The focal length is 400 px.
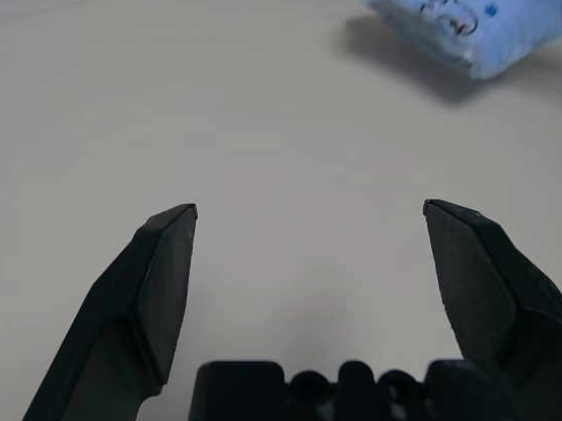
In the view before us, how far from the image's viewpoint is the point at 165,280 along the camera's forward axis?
0.097 meters

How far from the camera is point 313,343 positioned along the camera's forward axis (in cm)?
21.0

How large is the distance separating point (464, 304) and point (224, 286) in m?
0.149

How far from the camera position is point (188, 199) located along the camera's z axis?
0.849 ft

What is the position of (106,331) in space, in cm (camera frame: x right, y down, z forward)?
(-3.3, 2.3, 7.5)

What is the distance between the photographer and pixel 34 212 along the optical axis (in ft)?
0.776

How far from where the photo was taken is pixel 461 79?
39.2cm

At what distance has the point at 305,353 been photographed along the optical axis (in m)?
0.206

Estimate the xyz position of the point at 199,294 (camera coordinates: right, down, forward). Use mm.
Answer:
(-44, 46, 219)

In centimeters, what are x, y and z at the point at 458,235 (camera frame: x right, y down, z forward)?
(4.6, 0.6, 10.3)

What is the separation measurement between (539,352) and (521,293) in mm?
11

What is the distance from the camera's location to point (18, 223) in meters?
0.230

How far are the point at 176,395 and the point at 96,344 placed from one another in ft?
0.427

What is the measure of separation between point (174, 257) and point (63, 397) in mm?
45

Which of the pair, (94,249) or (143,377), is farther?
(94,249)

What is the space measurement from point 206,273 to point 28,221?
0.109 m

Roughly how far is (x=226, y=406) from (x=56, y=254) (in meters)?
0.202

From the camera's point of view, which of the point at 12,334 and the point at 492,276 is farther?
the point at 12,334

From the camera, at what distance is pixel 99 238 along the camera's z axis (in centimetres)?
23.2

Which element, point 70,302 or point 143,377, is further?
point 70,302

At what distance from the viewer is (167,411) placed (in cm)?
18.1
